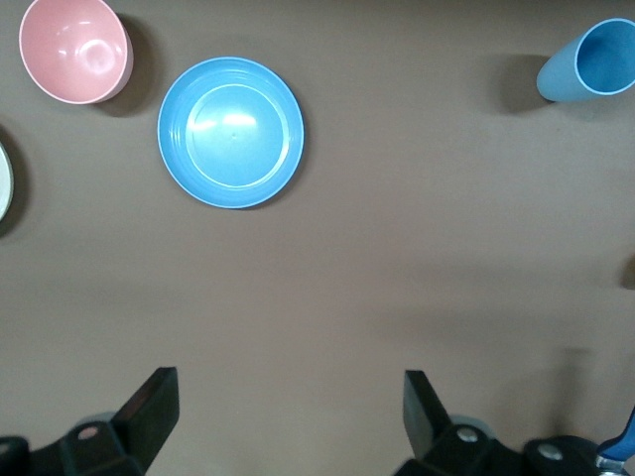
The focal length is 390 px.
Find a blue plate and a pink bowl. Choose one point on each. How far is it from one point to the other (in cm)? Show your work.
Blue plate: pixel (230, 118), depth ≈ 52.6 cm
Pink bowl: pixel (75, 49), depth ≈ 50.5 cm
Offset across the image ≈ 22.0 cm
Depth offset = 52.6 - 50.5 = 2.1 cm
Distance = √(offset across the image² + depth offset²) = √(22.0² + 2.1²) = 22.1 cm
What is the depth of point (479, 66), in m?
0.51
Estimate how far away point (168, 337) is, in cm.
59.0
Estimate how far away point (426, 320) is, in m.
0.57
